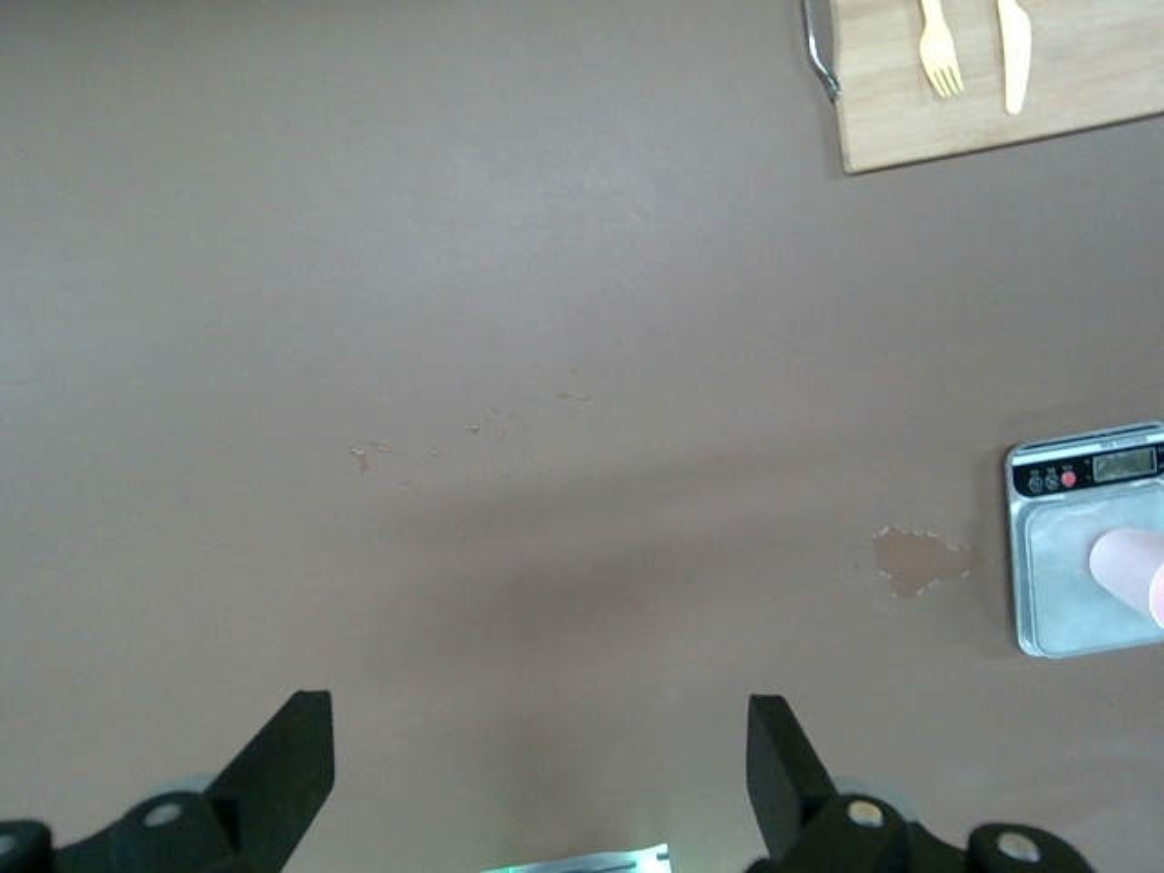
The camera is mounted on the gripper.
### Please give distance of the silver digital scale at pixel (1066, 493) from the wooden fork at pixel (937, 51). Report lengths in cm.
Around 38.7 centimeters, point to point.

